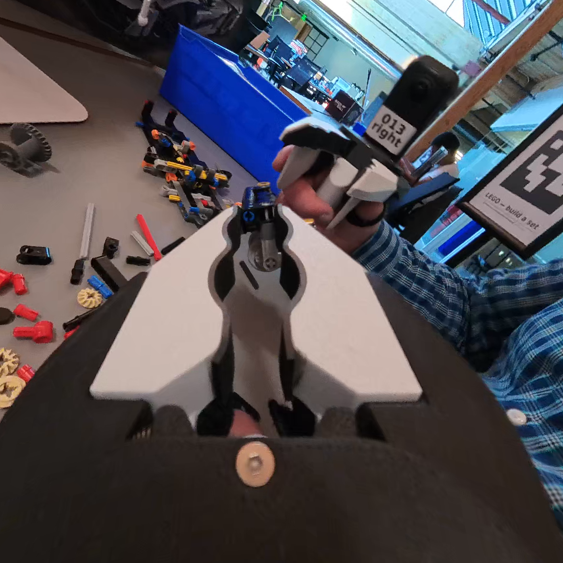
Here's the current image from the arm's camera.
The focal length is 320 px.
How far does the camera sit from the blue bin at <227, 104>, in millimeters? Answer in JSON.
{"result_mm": 433}
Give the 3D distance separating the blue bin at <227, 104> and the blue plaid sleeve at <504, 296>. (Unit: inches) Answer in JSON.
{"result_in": 17.5}
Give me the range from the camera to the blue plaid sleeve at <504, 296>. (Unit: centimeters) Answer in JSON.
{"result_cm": 42.0}
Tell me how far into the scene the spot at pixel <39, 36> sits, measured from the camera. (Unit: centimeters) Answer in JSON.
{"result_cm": 33.6}
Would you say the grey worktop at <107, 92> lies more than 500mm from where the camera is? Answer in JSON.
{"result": false}
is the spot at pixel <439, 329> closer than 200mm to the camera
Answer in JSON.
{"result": false}
